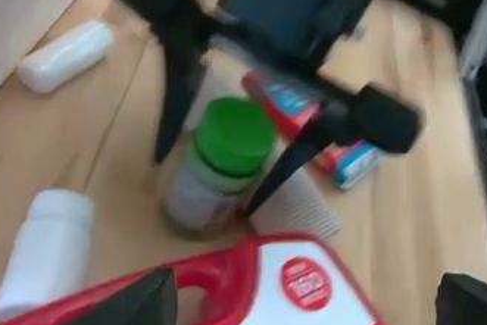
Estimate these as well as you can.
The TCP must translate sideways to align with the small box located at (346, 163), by 77 mm to the right.
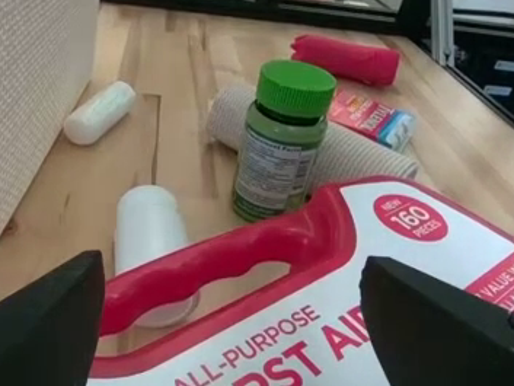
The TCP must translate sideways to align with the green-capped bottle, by 53 mm to the right.
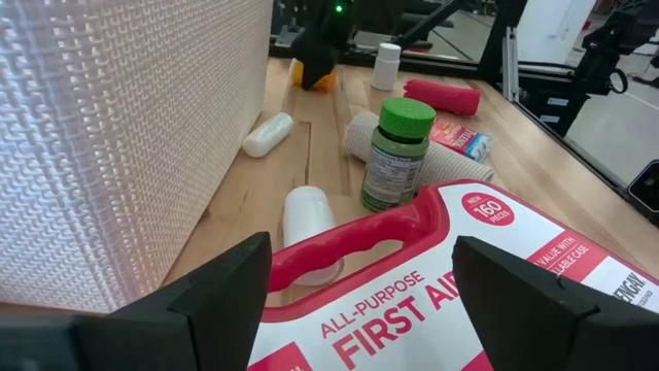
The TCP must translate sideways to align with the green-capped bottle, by 54 mm to the right.
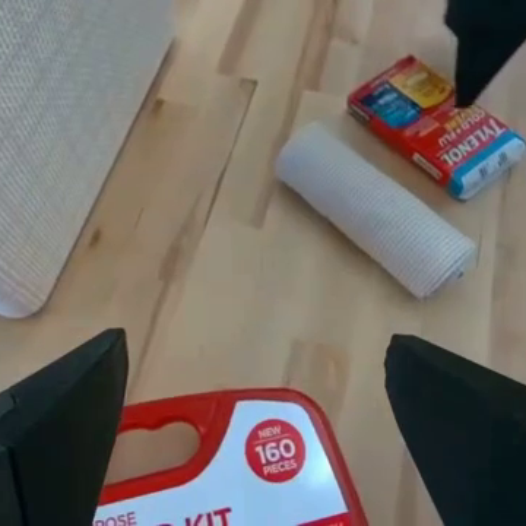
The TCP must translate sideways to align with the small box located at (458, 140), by 191 mm to the right.
